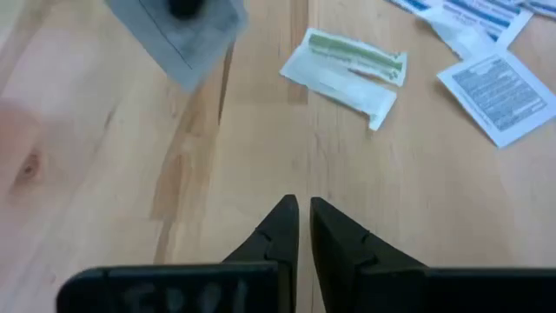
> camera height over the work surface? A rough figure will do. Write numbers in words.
Twelve centimetres
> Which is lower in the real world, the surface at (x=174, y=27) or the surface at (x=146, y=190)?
The surface at (x=146, y=190)
